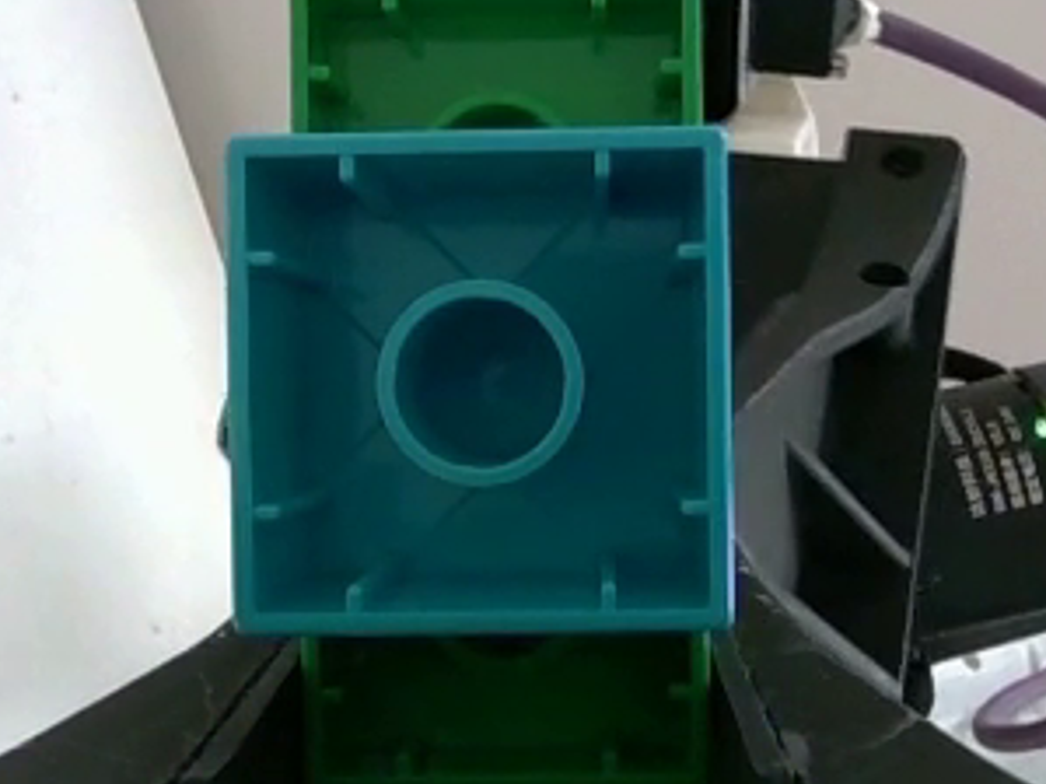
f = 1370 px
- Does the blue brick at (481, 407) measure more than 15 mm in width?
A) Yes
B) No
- A
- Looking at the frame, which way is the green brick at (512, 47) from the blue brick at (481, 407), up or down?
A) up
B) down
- A
